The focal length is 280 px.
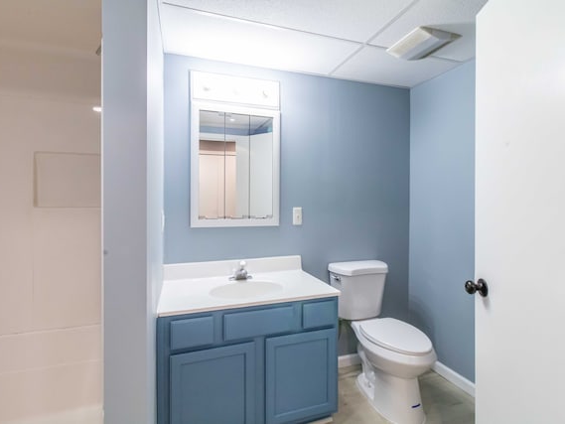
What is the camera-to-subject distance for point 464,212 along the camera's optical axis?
1.97 m

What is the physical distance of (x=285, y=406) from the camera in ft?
4.96

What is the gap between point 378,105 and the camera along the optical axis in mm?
2307

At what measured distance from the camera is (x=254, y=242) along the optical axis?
6.48ft

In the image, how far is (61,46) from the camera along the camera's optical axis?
1417mm

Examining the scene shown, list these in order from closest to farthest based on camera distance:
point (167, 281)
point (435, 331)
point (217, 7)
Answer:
1. point (217, 7)
2. point (167, 281)
3. point (435, 331)

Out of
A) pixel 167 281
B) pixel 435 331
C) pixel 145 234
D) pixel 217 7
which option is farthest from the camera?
pixel 435 331

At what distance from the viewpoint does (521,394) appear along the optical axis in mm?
998

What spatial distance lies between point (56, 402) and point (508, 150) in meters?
2.41

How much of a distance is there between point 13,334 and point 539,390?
89.0 inches

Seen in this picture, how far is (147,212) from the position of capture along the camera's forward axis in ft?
3.26

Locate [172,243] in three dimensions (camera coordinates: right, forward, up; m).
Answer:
(-0.70, 1.78, -0.20)

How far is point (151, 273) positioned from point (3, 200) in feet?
3.25

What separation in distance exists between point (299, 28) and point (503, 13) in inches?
35.0

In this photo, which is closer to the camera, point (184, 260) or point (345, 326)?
point (184, 260)

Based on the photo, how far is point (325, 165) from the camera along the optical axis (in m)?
2.15

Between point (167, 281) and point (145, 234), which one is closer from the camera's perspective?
point (145, 234)

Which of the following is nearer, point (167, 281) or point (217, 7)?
point (217, 7)

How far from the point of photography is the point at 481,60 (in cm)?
116

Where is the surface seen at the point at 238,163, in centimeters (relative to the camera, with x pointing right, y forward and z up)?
(-30, 192, 33)

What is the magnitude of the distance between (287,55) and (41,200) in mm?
1638

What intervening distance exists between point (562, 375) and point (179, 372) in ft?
4.61

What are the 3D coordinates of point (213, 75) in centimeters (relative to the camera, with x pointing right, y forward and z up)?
(-45, 184, 89)
